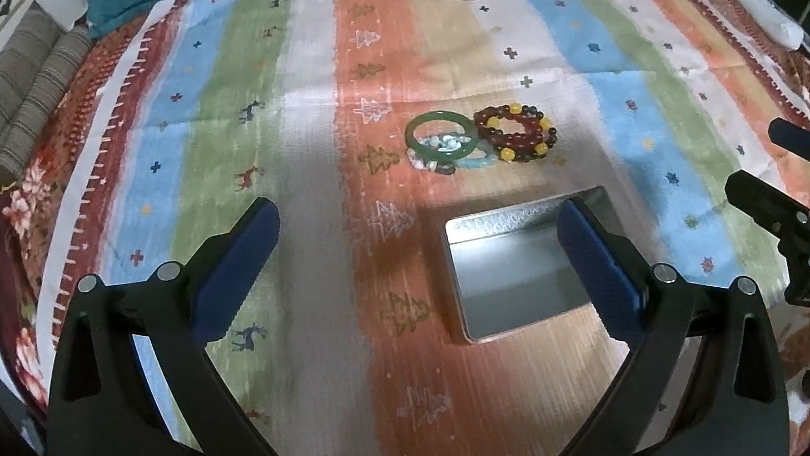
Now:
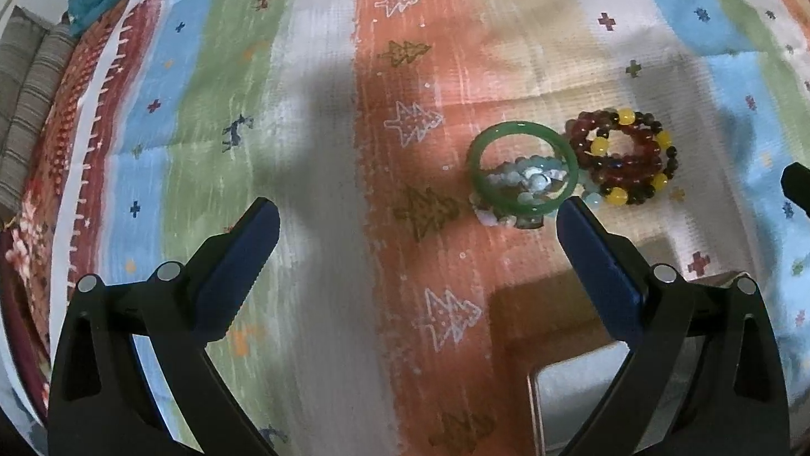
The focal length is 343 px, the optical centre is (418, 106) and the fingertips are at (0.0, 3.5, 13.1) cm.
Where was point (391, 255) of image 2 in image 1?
[355, 181]
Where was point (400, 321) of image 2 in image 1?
[360, 222]
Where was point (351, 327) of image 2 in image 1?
[326, 227]
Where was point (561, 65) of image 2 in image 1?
[473, 80]
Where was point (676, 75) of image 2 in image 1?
[561, 86]
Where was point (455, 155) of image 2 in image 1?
[398, 129]
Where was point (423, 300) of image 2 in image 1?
[375, 208]
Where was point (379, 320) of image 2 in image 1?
[345, 222]
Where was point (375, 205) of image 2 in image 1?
[346, 153]
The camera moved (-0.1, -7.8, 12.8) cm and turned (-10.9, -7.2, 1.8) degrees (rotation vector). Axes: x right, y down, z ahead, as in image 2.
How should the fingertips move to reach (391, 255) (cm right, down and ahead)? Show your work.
Match in image 1: (355, 181)
Lens distortion: small
Without the rotation = (355, 181) rotated by (10.9, 7.2, -1.8) degrees = (401, 115)
Disparity in y = 115 − 255 = -140 px
Pixels from centre = 115 − 106 = 9 px
Depth = (focal length × move down − pixels from centre × move ahead) / disparity = (343 × (-7.8) − 9 × 12.8) / (-140) = (-2675.4 − 115.2) / (-140) = -2790.6 / (-140) = 19.9 cm
Right of the camera ≈ -1.7 cm
Down from the camera ≈ 9.3 cm
From the fingertips = (right, down, depth) − fingertips = (-1.7, 9.3, 19.9) − (0.0, 3.5, 13.1) = (-1.7, 5.8, 6.8) cm
Between the fingers? no
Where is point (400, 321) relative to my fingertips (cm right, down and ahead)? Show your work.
Match in image 1: (360, 222)
Lens distortion: too large to triangulate
Depth by eye ≈ 17.2 cm
Right of the camera ≈ -1.0 cm
Down from the camera ≈ 12.6 cm
From the fingertips = (right, down, depth) − fingertips = (-1.0, 12.6, 17.2) − (0.0, 3.5, 13.1) = (-1.0, 9.1, 4.1) cm
Between the fingers? no
